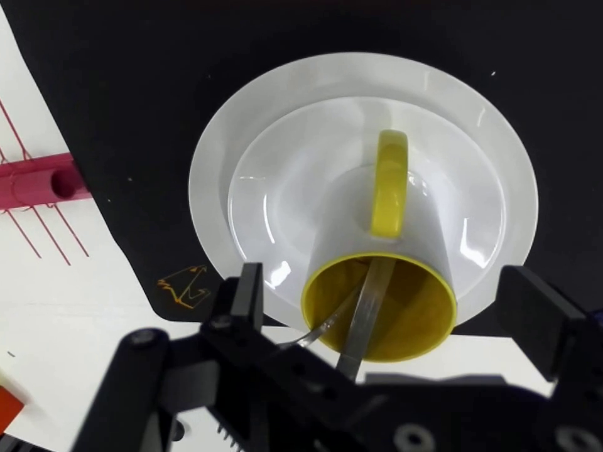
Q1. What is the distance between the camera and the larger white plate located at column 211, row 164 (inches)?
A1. 11.8 inches or so.

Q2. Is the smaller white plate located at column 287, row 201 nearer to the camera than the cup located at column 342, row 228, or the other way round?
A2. The cup, it seems.

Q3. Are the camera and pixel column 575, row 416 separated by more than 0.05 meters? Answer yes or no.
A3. Yes

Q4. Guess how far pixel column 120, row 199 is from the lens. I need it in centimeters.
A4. About 36.8 centimeters.

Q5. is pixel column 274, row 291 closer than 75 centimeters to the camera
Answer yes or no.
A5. Yes

